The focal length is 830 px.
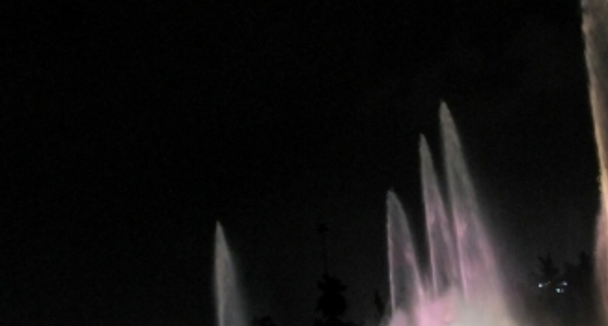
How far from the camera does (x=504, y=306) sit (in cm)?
3504

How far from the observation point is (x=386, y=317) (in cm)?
4260

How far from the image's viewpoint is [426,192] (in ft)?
121

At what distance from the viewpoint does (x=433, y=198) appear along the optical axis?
1446 inches

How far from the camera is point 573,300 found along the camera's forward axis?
77.0 meters

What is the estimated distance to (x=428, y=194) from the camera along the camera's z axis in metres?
36.9
